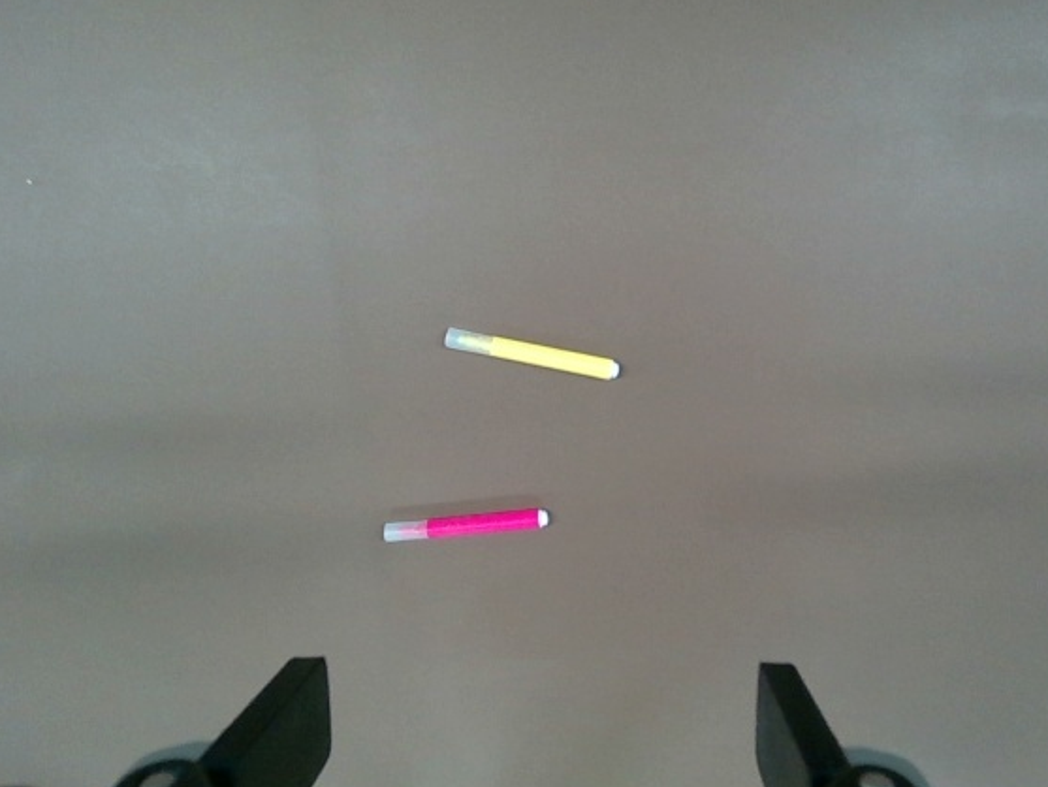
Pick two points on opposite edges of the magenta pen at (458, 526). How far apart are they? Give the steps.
Physical size ≈ 13.7 cm
Edge pixels: (384, 534), (548, 517)
Size in the image = √((548 - 384)² + (534 - 517)²) = 165 px
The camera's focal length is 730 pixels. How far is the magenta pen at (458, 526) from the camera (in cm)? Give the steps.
Distance from the camera = focal length × physical size / size in the image = 730 × 13.7 / 165 = 60.6 cm
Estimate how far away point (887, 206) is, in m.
0.531
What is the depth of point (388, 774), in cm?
65.3
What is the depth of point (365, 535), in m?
0.599
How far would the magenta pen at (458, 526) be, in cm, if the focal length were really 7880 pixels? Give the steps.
Distance from the camera = focal length × physical size / size in the image = 7880 × 13.7 / 165 = 654.3 cm
